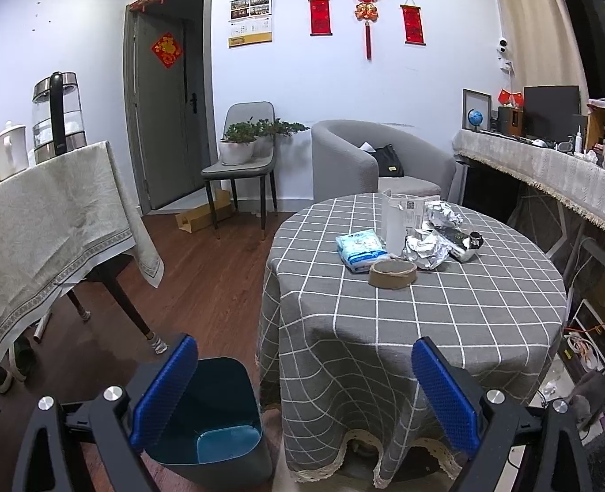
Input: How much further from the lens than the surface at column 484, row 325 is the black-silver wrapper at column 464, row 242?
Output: The depth of the black-silver wrapper at column 464, row 242 exceeds that of the surface at column 484, row 325 by 114 mm.
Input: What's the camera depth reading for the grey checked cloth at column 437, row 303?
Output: The grey checked cloth at column 437, row 303 is at a depth of 264 mm.
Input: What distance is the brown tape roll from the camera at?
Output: The scene depth at the brown tape roll is 288 mm.
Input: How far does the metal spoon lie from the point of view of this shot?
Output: No metal spoon in view, so I can't say.
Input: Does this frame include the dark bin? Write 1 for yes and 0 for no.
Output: 1
